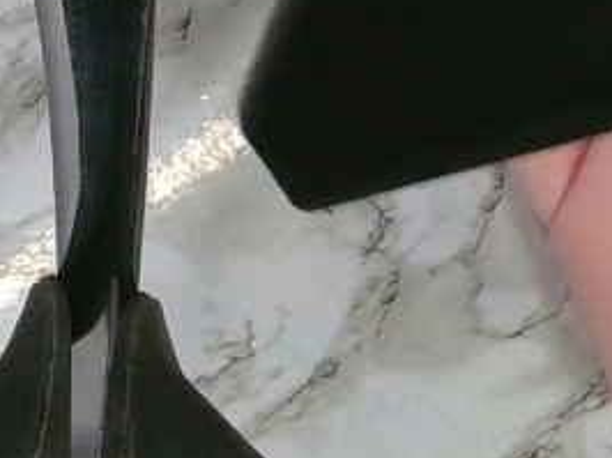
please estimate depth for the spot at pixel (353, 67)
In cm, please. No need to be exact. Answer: 7
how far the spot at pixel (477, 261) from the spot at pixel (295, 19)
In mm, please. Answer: 222
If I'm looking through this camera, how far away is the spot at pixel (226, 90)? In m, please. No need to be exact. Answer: 0.25
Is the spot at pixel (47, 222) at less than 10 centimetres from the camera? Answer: no
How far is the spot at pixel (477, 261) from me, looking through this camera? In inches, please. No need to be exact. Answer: 11
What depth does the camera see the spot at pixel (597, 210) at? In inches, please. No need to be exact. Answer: 10
